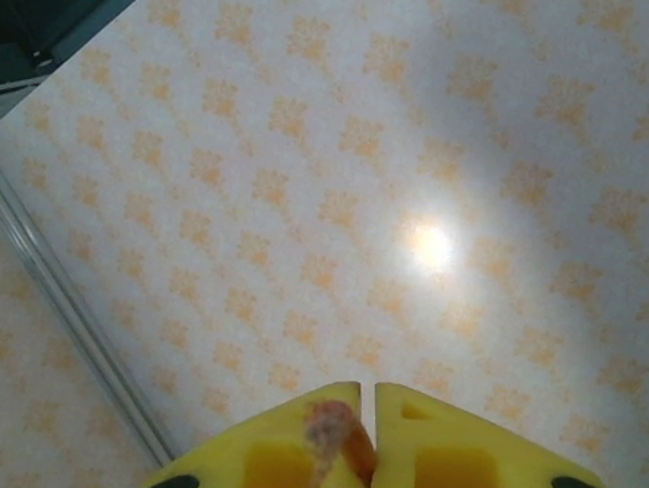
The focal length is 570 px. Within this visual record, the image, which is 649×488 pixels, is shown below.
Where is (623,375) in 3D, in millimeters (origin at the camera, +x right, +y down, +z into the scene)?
(333, 147, 623)

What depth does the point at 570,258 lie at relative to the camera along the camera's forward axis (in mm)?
597

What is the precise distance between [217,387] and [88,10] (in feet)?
10.438

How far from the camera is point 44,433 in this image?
87.0cm

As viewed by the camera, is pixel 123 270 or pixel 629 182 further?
pixel 123 270

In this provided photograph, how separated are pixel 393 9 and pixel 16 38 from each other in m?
3.889

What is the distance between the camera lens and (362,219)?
0.687m

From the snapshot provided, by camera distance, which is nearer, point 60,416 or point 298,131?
point 298,131

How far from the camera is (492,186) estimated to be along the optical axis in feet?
1.980

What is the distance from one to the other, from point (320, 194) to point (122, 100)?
30.2 cm

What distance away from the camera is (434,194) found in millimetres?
636

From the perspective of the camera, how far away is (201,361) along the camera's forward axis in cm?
89.8

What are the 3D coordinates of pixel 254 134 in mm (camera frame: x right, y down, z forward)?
(-86, -136, 705)

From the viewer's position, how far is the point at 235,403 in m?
0.901

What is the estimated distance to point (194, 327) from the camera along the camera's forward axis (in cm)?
87.7

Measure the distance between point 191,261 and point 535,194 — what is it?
481 mm

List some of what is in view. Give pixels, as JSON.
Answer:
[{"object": "red cable", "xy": [343, 443]}]
